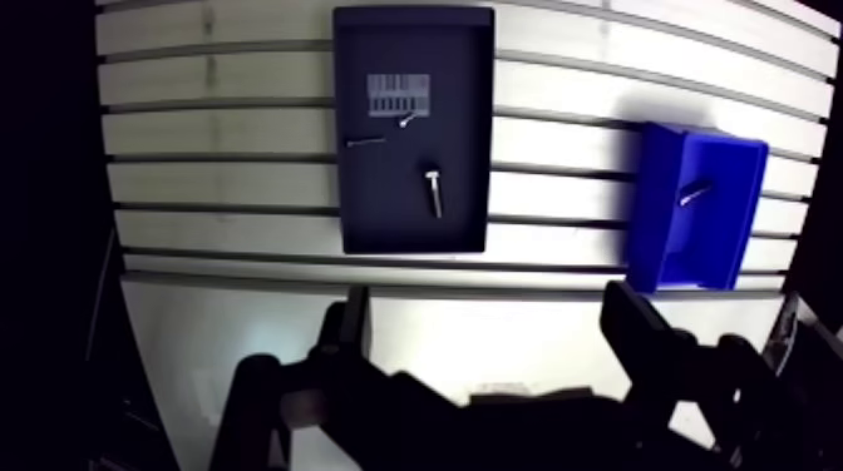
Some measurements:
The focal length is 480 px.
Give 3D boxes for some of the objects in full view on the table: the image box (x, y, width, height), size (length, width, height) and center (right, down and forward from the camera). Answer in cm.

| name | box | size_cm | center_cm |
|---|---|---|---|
| black tray | [334, 6, 160, 247] | [21.3, 12.9, 3.1] | [-0.6, -8.3, 39.4] |

